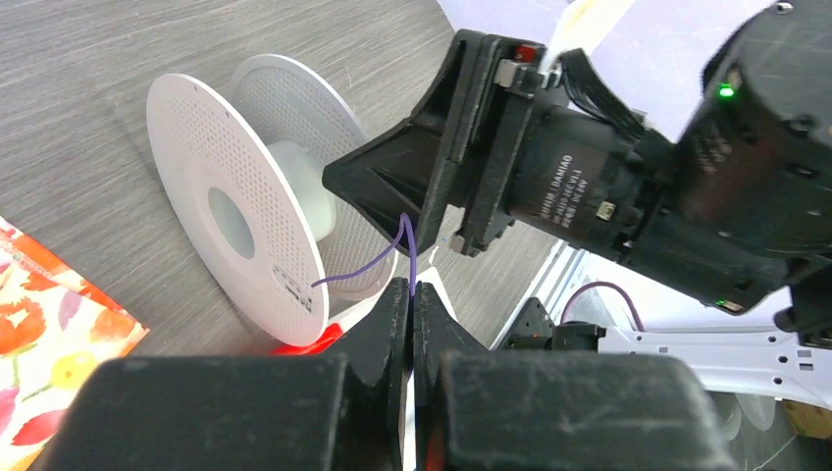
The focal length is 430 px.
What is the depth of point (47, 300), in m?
0.295
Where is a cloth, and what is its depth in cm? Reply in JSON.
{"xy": [68, 329], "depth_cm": 29.4}
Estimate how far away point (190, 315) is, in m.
0.356
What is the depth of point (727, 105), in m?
0.109
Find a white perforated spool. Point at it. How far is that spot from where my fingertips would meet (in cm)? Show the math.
Where the fingertips would meet: pixel (408, 289), depth: about 14.9 cm
White perforated spool: pixel (209, 149), depth: about 25.1 cm
Forward = object depth - fingertip depth = 25.1 - 14.9 = 10.2 cm
Right of the fingertips: about -12.0 cm
Down from the fingertips: about -7.0 cm
Total distance = sqrt(forward^2 + right^2 + down^2) = sqrt(10.2^2 + (-12.0)^2 + (-7.0)^2) = 17.2 cm
